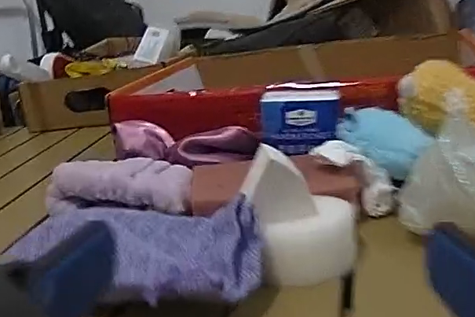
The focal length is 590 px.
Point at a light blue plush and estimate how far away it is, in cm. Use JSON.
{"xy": [386, 137], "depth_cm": 36.0}
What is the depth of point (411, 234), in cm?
32.0
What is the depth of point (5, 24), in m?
1.350
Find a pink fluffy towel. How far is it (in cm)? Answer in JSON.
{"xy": [142, 183], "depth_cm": 35.0}
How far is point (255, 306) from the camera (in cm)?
27.0
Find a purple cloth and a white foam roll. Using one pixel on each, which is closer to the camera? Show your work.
Purple cloth: at (163, 258), depth ≈ 25.6 cm
White foam roll: at (303, 251), depth ≈ 28.7 cm
Compare the depths: 25.6 < 28.7
Answer: purple cloth
